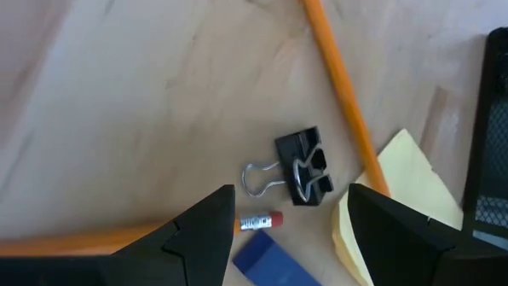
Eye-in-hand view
### Is the blue block right of the gripper or left of it? Answer in a sentence.
The lateral correction needed for the blue block is to the left.

### how far do I still have to push forward to be even with the orange pencil at (325, 40)
Use millimetres. Answer in a sentence.
Projected onto the approach axis, the distance from the fingertips to the orange pencil at (325, 40) comes to 47 millimeters.

### Which horizontal and vertical shift centers the end effector on the black binder clip in millimetres? Answer in a sentence.
To face the black binder clip head-on, the hand should translate 3 millimeters right and 8 millimeters up.

### Report the horizontal and vertical correction that brings the gripper in line with the orange pencil at (325, 40). Use millimetres. Answer in a sentence.
In the plane at right angles to the fingers, the tool must move to align with the orange pencil at (325, 40) by 15 millimeters right and 59 millimeters up.

### Figure out if the end effector must move up or down in its own image frame to point at the blue block. Answer in a sentence.
Per the wrist feed, pointing the jaws at the blue block needs a move down.

### How far forward of the tool tip is the black binder clip, along the tool axis in millimetres? Answer in a sentence.
The fingertips would draw even with the black binder clip after a forward move of 22 millimeters.

